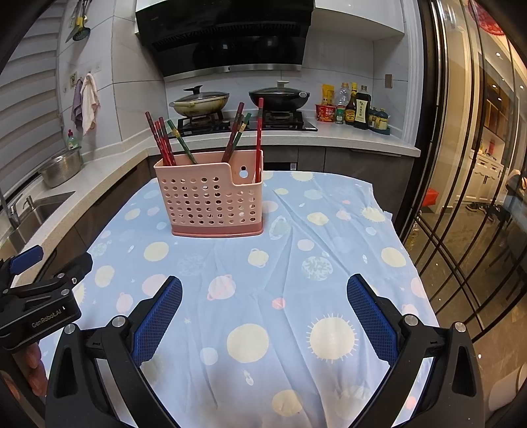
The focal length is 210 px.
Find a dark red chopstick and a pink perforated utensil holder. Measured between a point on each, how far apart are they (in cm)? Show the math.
Dark red chopstick: at (260, 101), depth: about 31.4 cm
Pink perforated utensil holder: at (213, 198), depth: about 33.2 cm
Offset across the image: about 18.8 cm
Depth offset = 33.2 - 31.4 = 1.8 cm
Straight-line distance = sqrt(offset across the image^2 + depth offset^2) = sqrt(18.8^2 + 1.8^2) = 18.9 cm
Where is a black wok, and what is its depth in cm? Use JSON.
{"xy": [280, 98], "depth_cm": 83.9}
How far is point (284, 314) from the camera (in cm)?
25.2
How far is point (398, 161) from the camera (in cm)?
81.6
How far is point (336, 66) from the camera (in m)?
1.001
